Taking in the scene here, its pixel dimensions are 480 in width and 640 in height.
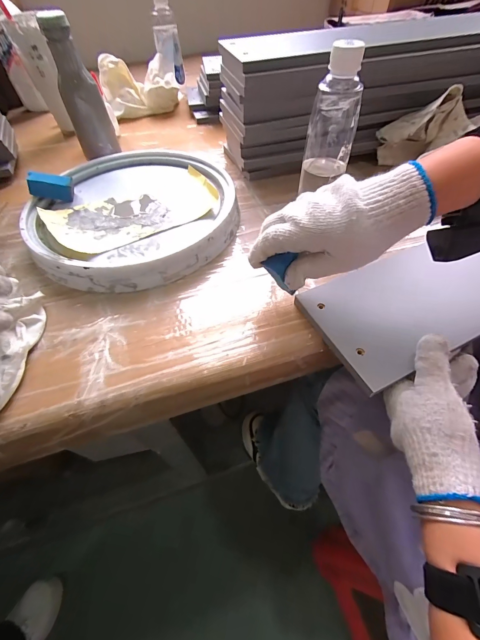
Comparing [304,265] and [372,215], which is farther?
[304,265]

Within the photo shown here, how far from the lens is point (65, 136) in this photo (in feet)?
2.226

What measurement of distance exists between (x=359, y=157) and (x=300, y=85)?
0.174 meters

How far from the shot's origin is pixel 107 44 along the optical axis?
1353mm

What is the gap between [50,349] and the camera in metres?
0.305

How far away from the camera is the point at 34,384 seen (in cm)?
28.2

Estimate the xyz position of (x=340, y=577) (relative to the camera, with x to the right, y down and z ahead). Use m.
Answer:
(0.240, 0.611, 0.690)

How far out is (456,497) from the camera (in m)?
0.202

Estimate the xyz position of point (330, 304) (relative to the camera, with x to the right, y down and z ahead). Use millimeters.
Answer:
(98, -17, 317)

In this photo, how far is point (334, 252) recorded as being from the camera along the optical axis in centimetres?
24.4

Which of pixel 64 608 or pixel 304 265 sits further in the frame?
pixel 64 608

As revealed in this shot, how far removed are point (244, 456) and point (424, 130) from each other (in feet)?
2.687

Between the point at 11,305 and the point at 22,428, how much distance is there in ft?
0.418

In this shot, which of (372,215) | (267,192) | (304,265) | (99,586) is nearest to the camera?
(372,215)

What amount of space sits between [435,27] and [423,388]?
697 mm

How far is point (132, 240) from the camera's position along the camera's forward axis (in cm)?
38.2

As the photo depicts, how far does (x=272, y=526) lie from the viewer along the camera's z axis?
0.810 meters

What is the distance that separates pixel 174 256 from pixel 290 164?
11.90 inches

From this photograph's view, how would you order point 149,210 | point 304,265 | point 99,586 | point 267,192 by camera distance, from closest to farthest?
1. point 304,265
2. point 149,210
3. point 267,192
4. point 99,586

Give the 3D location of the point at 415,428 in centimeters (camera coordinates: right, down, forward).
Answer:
(14.2, 8.7, 23.4)

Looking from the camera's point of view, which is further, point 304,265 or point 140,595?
point 140,595

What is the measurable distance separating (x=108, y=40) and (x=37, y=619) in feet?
6.933

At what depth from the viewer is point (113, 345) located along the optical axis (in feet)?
0.997
